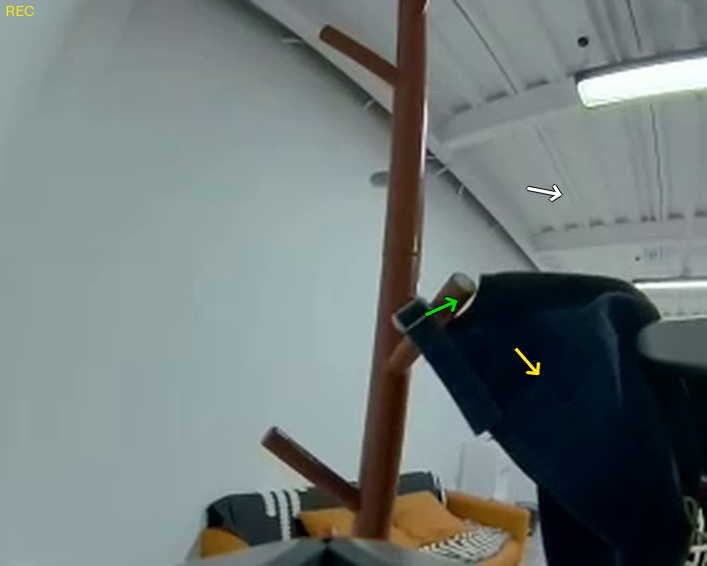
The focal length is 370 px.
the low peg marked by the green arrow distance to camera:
8 inches
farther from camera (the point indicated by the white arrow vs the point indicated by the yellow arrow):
the point indicated by the white arrow
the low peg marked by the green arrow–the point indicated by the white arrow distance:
116 inches
